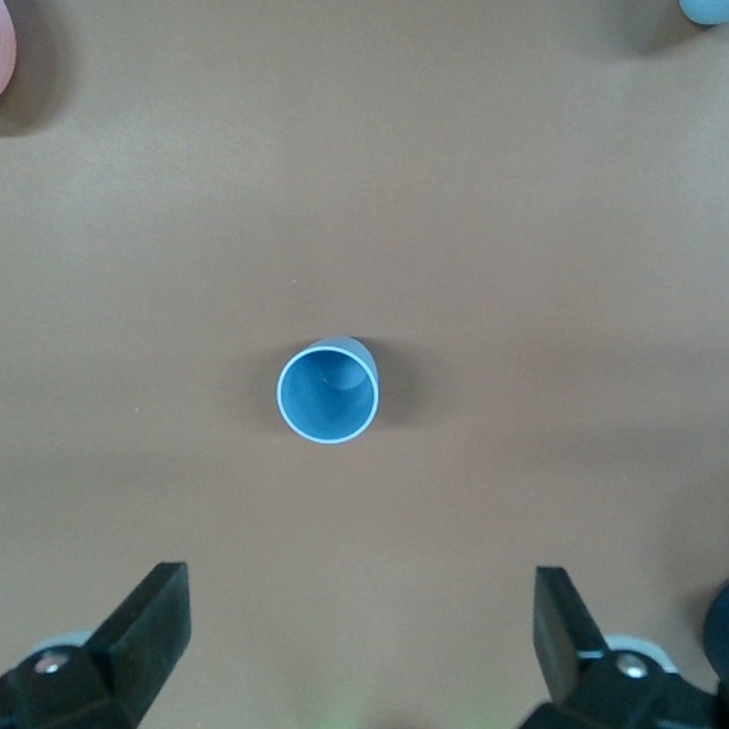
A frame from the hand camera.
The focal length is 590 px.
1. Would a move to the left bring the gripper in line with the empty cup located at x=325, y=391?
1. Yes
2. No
1
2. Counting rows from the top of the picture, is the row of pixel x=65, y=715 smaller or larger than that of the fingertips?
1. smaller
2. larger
2
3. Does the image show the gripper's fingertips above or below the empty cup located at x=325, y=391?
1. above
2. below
2
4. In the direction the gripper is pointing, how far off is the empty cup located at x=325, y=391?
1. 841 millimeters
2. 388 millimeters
2
